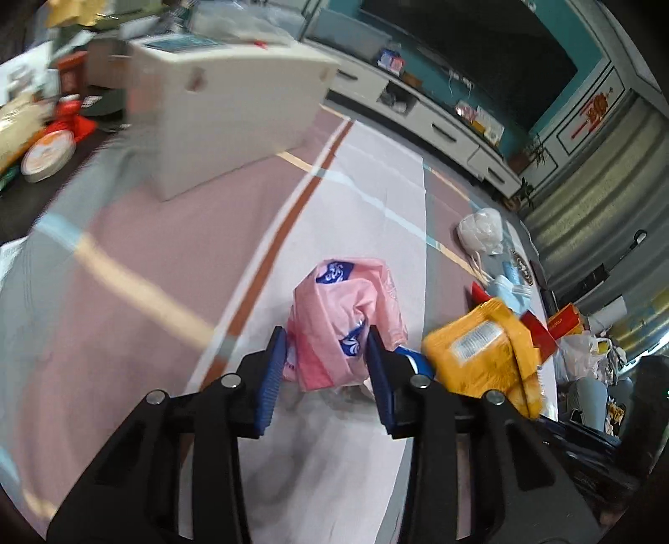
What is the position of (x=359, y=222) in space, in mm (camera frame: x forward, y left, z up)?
(252, -34, 47)

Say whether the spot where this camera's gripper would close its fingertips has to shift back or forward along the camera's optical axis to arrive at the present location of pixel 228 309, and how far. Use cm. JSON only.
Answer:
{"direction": "forward", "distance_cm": 2.6}

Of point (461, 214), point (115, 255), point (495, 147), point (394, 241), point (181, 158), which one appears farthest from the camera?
point (495, 147)

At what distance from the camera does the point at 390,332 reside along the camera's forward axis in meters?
0.106

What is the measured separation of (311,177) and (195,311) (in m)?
0.180

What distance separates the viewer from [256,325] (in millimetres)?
159

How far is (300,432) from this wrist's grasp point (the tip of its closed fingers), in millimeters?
67

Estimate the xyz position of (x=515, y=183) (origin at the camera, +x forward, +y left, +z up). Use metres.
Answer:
(1.689, -1.652, 0.747)

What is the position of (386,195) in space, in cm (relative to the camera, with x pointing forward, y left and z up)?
(30.1, -7.5, 9.1)

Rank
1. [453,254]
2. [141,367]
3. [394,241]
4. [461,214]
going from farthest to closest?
1. [461,214]
2. [453,254]
3. [394,241]
4. [141,367]

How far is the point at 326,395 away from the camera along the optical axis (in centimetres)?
15.3

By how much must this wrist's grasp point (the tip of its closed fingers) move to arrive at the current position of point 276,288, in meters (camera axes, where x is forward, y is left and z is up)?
(0.048, 0.034, 0.021)

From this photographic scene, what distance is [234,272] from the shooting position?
0.560 feet

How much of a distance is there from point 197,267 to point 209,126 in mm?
106

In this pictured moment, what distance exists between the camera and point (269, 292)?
0.573 feet

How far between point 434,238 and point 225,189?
245 millimetres

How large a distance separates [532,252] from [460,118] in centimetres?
141.1

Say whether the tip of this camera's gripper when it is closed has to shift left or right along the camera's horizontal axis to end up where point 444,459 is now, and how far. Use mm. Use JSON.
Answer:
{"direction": "right", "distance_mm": 27}

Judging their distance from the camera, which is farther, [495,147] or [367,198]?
[495,147]

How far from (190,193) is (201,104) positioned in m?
0.078

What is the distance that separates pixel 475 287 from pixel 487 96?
2.081 metres

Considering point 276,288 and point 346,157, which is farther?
point 346,157

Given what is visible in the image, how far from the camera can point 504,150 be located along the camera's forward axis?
1.689 m

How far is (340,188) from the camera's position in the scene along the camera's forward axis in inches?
10.54

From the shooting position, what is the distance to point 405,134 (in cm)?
160.4

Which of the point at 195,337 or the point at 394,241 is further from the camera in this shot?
the point at 394,241

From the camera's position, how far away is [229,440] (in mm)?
49
